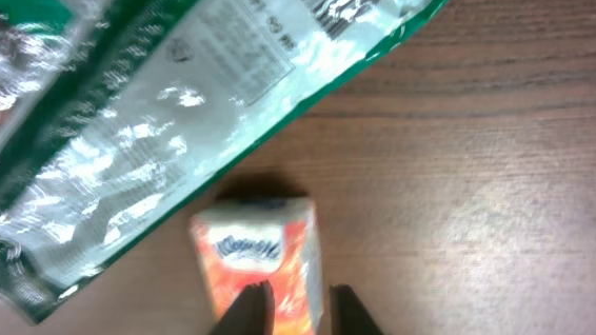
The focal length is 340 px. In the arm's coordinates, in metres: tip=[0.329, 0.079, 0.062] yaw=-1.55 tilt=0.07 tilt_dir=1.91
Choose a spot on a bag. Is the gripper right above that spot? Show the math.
Bag: pixel (198, 66)
Spot straight below the gripper: (303, 182)
Offset right in the image: about -0.038 m
Offset up in the image: about 0.055 m
Image right, in the arm's axes = (cos(yaw), sin(yaw)) = (cos(-1.55), sin(-1.55)) = (0.021, -1.000)
Image up, in the arm's axes = (-sin(yaw), cos(yaw)) = (1.000, 0.021)
Move = offset right * image right + offset up * image up = -0.038 * (0.021, -1.000) + 0.055 * (1.000, 0.021) = (0.054, 0.039) m
Target = tip + move = (0.329, 0.079) + (0.054, 0.039) = (0.383, 0.118) m
Length of the move = sqrt(0.054^2 + 0.039^2) = 0.067 m
Lined up (within 0.02 m)? 0.067 >= 0.02, so no
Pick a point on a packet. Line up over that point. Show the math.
Packet: pixel (255, 237)
Spot straight below the gripper: (303, 182)
Offset right in the image: about -0.019 m
Offset up in the image: about -0.014 m
Image right, in the arm's axes = (cos(yaw), sin(yaw)) = (cos(-1.55), sin(-1.55)) = (0.021, -1.000)
Image up, in the arm's axes = (-sin(yaw), cos(yaw)) = (1.000, 0.021)
Move = offset right * image right + offset up * image up = -0.019 * (0.021, -1.000) + (-0.014) * (1.000, 0.021) = (-0.014, 0.019) m
Target = tip + move = (0.329, 0.079) + (-0.014, 0.019) = (0.315, 0.098) m
Length of the move = sqrt((-0.014)^2 + 0.019^2) = 0.024 m
Lined up before moving (within 0.02 m)? 0.024 >= 0.02, so no
